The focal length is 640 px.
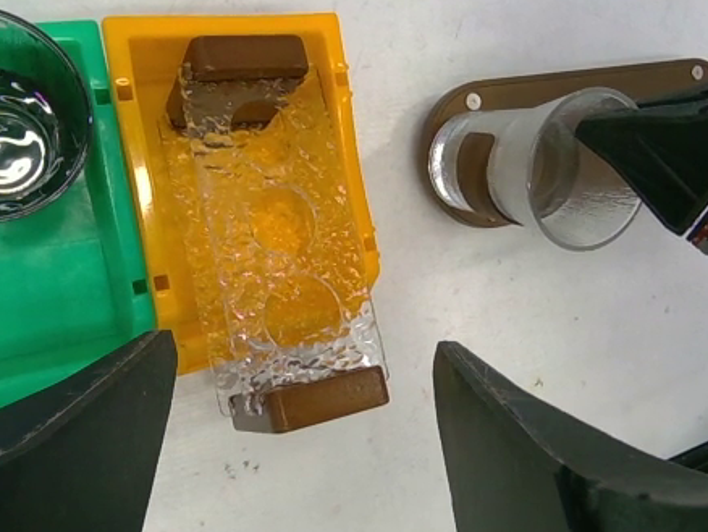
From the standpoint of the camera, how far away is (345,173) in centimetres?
33.6

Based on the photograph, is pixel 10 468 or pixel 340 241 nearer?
pixel 10 468

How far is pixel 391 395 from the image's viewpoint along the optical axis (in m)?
0.443

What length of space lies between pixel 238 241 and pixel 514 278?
25.8 centimetres

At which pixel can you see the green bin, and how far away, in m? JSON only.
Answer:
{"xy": [5, 303], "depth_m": 0.334}

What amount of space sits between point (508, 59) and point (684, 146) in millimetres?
201

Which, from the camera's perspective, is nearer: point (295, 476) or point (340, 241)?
point (340, 241)

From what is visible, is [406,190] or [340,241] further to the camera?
[406,190]

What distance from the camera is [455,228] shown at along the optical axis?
0.461 meters

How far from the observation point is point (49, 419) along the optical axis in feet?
0.292

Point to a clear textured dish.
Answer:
[280,272]

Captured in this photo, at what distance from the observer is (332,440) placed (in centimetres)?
42.4

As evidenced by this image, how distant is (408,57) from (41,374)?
0.307m

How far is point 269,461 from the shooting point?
1.331 feet

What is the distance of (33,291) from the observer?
0.340 metres

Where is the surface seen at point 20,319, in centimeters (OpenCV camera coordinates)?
(-18.3, 2.9, 33.7)

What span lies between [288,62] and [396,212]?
0.502ft

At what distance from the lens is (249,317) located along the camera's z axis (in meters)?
0.292

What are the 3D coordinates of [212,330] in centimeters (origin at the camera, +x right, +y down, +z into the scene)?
(-6.8, 3.1, 30.0)
